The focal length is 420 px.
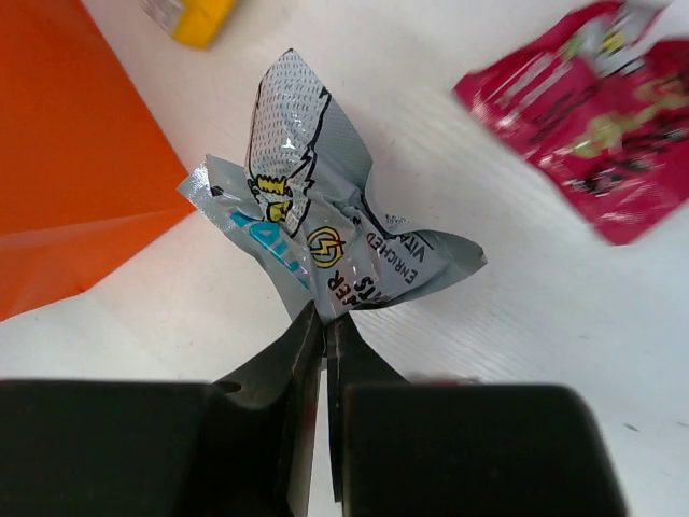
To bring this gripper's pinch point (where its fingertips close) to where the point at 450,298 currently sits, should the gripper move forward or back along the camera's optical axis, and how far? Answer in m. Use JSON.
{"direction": "forward", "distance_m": 0.059}

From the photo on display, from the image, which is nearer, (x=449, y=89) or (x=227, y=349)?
(x=449, y=89)

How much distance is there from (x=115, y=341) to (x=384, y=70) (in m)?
0.230

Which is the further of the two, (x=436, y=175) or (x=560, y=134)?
(x=436, y=175)

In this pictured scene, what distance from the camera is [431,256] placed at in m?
0.130

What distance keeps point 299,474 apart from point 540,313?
164 millimetres

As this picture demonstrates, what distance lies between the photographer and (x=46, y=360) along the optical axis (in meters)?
0.289

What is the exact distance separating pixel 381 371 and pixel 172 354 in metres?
0.211

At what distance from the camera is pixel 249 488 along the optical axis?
4.9 cm

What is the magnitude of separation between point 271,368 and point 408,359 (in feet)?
0.479

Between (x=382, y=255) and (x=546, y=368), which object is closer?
(x=382, y=255)

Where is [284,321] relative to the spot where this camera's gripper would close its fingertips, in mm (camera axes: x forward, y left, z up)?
(85, 27, -15)

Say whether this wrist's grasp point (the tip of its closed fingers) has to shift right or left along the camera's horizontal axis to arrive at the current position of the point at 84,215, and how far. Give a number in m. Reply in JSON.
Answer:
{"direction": "left", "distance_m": 0.095}

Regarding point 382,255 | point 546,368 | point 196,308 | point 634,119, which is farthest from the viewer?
point 196,308

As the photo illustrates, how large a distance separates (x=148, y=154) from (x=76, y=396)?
20.4 centimetres

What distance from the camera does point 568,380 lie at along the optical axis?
0.664ft

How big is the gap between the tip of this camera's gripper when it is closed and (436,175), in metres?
0.090

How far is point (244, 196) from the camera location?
13.1 cm

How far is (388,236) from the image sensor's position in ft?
0.415

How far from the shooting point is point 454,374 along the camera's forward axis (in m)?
0.216

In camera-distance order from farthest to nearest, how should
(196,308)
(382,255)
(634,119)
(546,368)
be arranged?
(196,308) → (546,368) → (634,119) → (382,255)

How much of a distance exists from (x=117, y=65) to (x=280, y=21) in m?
0.093

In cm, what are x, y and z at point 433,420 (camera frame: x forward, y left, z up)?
(3.2, -0.7, -1.2)

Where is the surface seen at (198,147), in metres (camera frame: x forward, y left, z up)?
(0.224, 0.078, 0.063)

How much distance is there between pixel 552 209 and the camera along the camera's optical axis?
188mm

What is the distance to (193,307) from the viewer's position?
248 mm

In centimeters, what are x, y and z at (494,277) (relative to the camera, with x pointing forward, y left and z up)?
(20.1, -7.1, -0.6)
